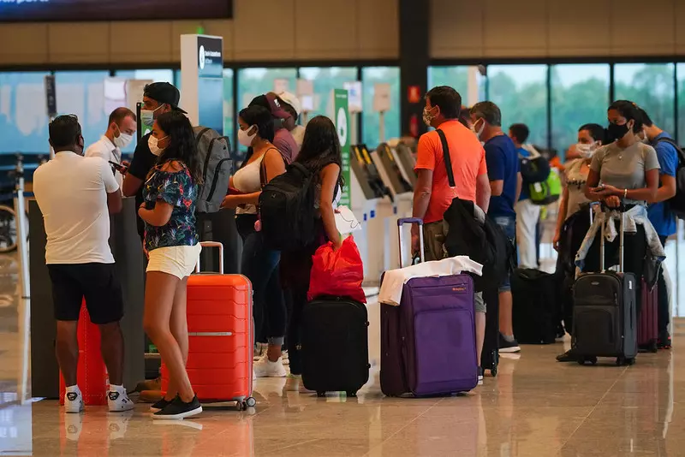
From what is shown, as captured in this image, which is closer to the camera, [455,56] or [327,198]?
[327,198]

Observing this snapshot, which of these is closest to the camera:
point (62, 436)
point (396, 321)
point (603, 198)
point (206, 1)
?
point (62, 436)

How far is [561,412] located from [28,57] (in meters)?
35.1

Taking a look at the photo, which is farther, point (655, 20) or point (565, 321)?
point (655, 20)

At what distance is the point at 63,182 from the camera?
374 inches

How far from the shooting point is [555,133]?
4410 centimetres

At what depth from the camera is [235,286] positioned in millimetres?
9657

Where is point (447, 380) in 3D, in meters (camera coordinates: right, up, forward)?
(0.49, -0.72, 10.45)

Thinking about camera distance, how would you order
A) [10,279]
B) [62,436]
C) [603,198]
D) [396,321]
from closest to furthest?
[62,436]
[396,321]
[603,198]
[10,279]

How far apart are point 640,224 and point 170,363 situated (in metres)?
4.48

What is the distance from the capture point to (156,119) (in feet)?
30.7

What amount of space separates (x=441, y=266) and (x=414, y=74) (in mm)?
31472

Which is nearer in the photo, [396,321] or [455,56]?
[396,321]

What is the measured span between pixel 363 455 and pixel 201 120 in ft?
17.1

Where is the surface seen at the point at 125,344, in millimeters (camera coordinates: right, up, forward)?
(-1032, -552, 10533)

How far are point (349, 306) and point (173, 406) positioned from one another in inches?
51.2

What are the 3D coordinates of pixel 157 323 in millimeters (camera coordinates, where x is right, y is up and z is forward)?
(-764, -390, 9130)

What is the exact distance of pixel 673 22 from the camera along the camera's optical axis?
4156 cm

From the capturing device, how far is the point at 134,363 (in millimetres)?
10626

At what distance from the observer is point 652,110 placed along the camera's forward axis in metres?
43.3

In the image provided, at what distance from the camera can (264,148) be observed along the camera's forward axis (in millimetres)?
11722

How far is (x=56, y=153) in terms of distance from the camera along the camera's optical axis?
961 centimetres

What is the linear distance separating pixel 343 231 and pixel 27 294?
9.13 m
